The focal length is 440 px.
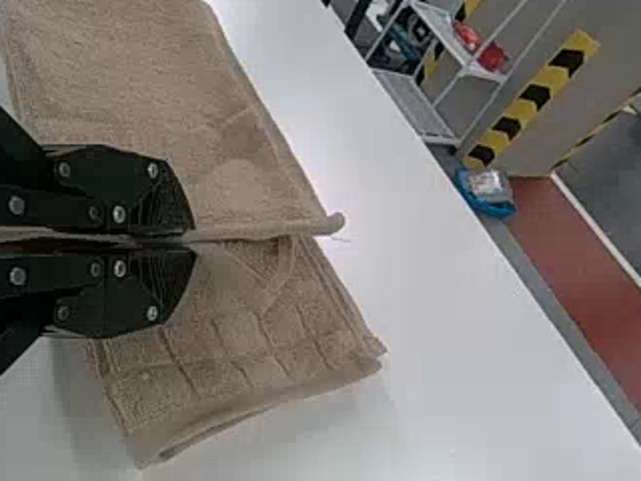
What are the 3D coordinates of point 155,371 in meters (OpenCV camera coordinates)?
(-0.086, 0.068, 0.229)

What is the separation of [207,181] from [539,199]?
8.505ft

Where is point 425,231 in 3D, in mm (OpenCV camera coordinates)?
(101, -9, 413)

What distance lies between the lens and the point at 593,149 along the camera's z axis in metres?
3.564

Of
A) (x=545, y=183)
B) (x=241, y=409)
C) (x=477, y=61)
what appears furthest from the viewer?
(x=545, y=183)

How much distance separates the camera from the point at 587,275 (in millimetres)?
2184

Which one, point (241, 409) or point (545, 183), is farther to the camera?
point (545, 183)

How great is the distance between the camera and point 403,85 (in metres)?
2.398

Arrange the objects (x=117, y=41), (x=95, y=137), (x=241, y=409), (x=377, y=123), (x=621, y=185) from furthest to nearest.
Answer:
(x=621, y=185) → (x=377, y=123) → (x=117, y=41) → (x=95, y=137) → (x=241, y=409)

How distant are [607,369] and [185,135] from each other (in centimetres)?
205.3

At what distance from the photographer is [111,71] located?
33.3 cm

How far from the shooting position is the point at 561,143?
238.2 cm

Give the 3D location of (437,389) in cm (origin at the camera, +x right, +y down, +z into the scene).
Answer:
(8.3, 10.6, 30.5)

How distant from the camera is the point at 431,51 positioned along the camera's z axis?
7.956 feet

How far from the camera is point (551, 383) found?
35.8cm

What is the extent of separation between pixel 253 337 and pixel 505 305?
250 mm

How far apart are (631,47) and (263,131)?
2.255 m

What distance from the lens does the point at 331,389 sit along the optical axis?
0.261 metres

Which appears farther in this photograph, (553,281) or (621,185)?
(621,185)

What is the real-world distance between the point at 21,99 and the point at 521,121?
2180mm

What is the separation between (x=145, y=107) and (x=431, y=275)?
0.873 ft

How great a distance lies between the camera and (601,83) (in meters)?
2.032

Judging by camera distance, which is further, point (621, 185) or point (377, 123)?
point (621, 185)
